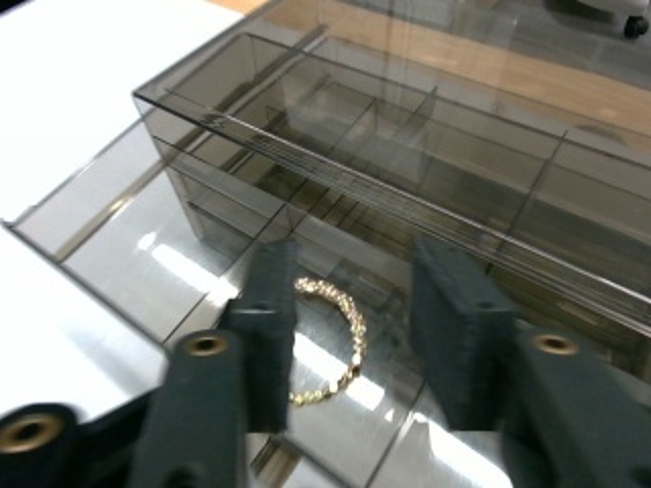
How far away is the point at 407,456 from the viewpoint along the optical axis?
0.19 meters

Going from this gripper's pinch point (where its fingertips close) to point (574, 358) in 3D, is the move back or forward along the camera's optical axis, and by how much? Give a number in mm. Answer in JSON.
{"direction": "back", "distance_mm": 49}

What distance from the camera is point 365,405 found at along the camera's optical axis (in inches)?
8.00

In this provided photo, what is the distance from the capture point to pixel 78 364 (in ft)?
0.72

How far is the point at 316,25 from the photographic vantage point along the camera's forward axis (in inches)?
10.21

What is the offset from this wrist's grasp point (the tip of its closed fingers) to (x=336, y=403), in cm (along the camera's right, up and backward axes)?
(-0.1, -6.5, -9.2)

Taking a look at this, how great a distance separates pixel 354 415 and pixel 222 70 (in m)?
0.17

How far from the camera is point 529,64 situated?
0.821ft

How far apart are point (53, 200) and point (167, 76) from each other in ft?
0.23

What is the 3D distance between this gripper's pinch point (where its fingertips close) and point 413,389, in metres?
0.12

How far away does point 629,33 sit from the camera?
1.43m

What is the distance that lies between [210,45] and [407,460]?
20.4 cm

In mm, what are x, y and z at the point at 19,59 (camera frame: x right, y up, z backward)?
(-281, 169, -396)

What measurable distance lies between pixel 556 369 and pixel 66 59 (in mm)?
462

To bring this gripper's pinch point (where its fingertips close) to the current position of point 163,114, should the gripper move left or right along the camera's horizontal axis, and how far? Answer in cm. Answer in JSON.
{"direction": "left", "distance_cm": 7.4}

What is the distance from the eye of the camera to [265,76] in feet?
0.75

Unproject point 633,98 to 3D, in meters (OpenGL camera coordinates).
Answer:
(0.161, 0.076, -0.233)

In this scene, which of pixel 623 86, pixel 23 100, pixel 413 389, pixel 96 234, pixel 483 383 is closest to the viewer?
pixel 483 383

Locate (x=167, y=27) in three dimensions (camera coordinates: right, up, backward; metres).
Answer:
(-0.150, 0.206, -0.415)

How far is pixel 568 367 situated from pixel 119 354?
21.8 cm

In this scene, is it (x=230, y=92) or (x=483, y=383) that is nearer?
(x=483, y=383)

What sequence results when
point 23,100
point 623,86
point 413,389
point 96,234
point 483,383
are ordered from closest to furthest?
point 483,383, point 96,234, point 413,389, point 623,86, point 23,100

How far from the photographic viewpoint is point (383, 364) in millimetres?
214

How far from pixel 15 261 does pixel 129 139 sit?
14.7 cm

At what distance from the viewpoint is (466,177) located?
265 millimetres

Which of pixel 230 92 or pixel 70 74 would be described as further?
pixel 70 74

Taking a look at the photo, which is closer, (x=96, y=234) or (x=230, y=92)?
(x=96, y=234)
